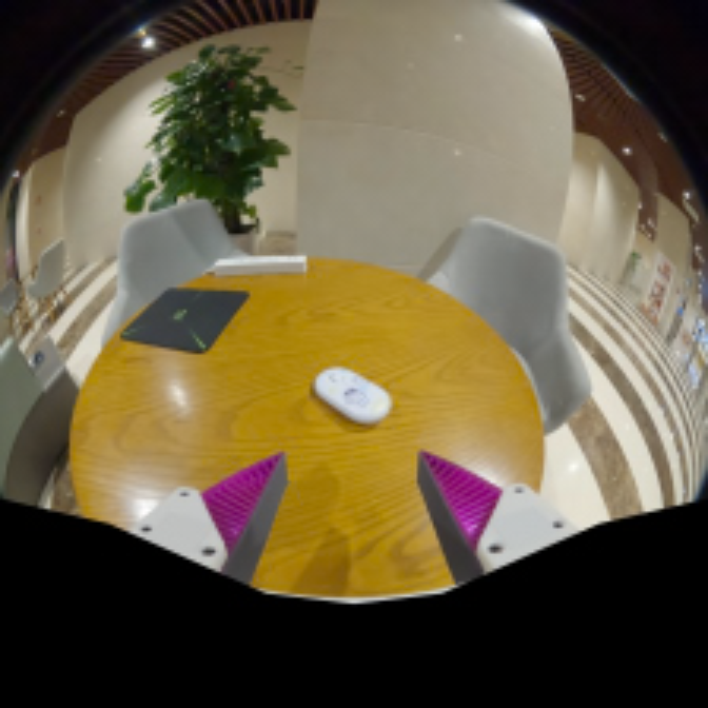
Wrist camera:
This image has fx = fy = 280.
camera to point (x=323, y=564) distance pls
approximately 19.9 centimetres
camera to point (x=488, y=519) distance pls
approximately 8.0 centimetres
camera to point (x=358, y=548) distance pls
approximately 21.4 centimetres
